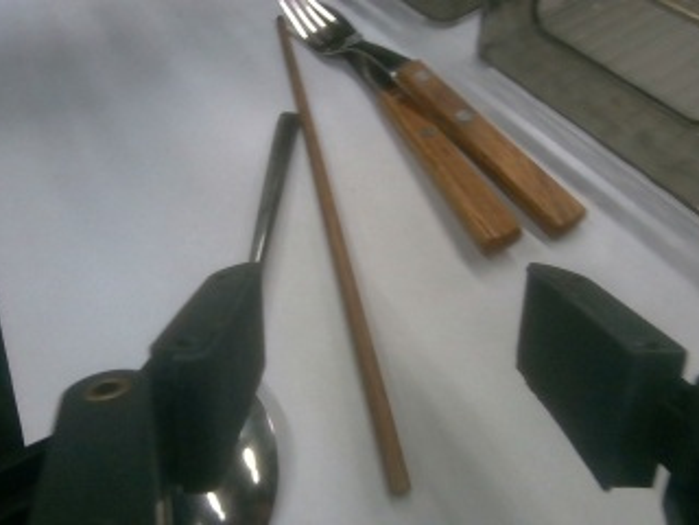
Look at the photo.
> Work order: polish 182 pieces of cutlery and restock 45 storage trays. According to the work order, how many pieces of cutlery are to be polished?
The work order calls for 182 pieces of cutlery to be polished.
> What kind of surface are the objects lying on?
They are lying on a smooth white surface.
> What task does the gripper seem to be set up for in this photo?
Picking up or sorting utensils
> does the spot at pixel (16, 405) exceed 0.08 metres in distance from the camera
yes
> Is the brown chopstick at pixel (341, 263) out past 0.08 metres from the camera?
yes
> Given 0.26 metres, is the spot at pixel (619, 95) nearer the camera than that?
yes
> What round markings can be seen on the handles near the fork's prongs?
Silver-coloured metal rivets
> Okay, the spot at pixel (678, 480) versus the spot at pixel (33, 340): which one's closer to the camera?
Of the two, the spot at pixel (678, 480) and the spot at pixel (33, 340), the one nearest the camera is the spot at pixel (678, 480).
